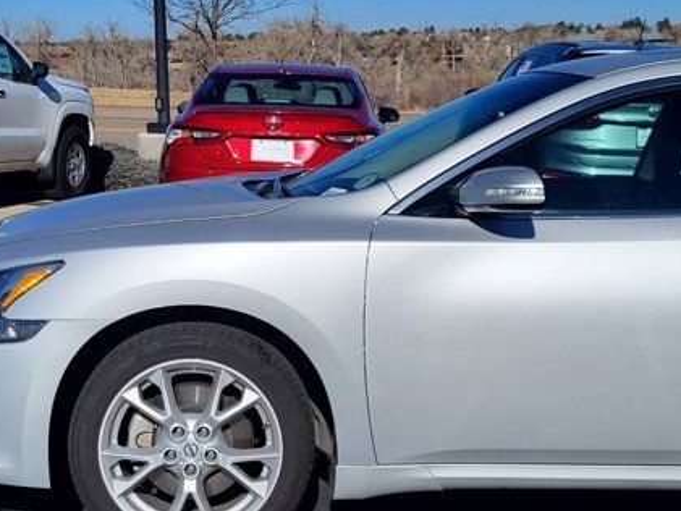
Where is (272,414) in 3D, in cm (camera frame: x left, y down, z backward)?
(22, 52, -399)

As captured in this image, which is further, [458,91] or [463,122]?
[458,91]

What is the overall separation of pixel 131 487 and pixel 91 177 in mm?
10600

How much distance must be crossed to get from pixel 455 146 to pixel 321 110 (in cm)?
512

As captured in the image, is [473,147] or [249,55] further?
[249,55]

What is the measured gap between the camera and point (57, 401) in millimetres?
4020

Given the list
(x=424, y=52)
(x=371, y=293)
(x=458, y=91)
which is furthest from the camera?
(x=424, y=52)

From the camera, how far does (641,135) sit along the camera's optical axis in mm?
4322

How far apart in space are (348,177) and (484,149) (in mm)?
662

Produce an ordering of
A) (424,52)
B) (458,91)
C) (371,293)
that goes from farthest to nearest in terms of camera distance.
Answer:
(424,52) > (458,91) > (371,293)

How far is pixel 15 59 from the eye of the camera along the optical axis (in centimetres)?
1256

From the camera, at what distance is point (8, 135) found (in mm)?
12254

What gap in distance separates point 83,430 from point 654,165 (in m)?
2.12

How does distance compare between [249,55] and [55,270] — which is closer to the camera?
[55,270]

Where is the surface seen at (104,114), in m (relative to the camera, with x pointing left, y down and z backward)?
(5.20, -3.12, -27.03)

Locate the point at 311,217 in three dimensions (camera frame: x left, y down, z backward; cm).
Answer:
(10, -13, -405)

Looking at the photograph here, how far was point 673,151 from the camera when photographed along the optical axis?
13.9 ft

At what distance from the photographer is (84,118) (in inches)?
546

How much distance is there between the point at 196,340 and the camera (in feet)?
12.9

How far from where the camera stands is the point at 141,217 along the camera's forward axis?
13.8ft

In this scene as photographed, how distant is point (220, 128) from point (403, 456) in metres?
5.23

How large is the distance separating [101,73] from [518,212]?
38893 mm

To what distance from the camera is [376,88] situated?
34.3 metres
